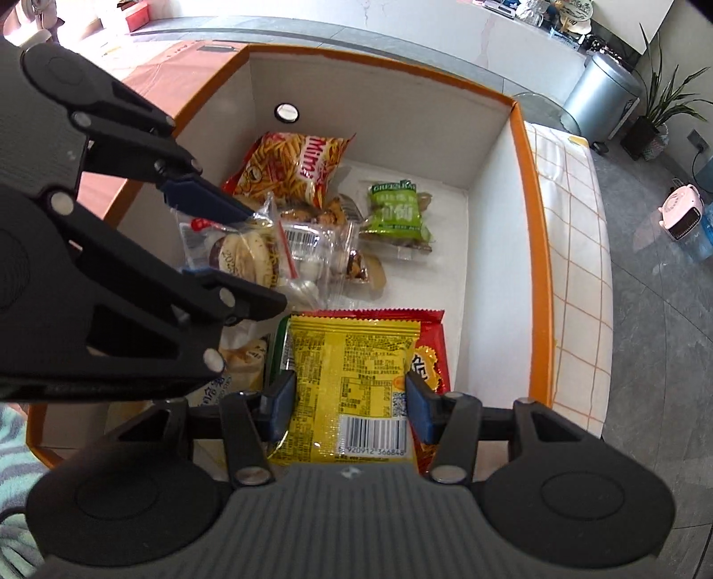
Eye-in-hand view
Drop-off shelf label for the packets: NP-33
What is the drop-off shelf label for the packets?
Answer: NP-33
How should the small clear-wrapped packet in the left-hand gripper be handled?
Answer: Hold it with a light grip so the wrapper doesn't tear and the contents aren't crushed.
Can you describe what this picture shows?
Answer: Black grippers reach over a pale, orange-rimmed box holding several small wrapped packets, with a checked cloth and a grey floor beside it.
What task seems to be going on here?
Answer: Grippers seem to be picking up or placing small wrapped packets in an open box.
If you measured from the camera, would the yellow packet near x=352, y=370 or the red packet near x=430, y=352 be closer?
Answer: the yellow packet
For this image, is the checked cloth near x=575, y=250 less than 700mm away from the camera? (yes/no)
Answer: yes
